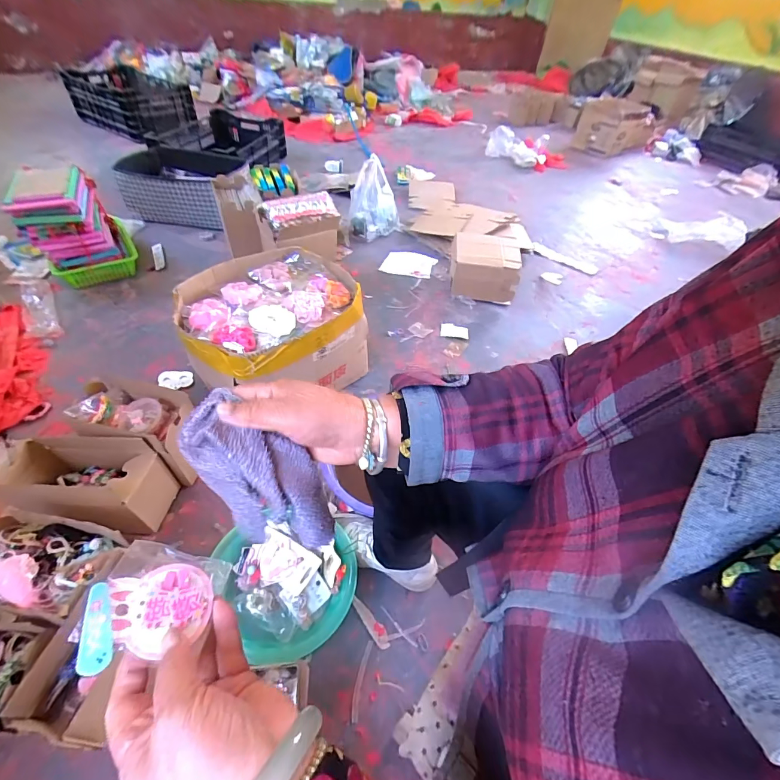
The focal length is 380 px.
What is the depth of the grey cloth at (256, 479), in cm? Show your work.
Endpoints: (205, 397), (320, 549)
True size ≈ 15.6 cm
Size in the image = √((320 - 205)² + (549 - 397)²) = 191 px
Distance from the camera = focal length × true size / size in the image = 380 × 15.6 / 191 = 31.0 cm
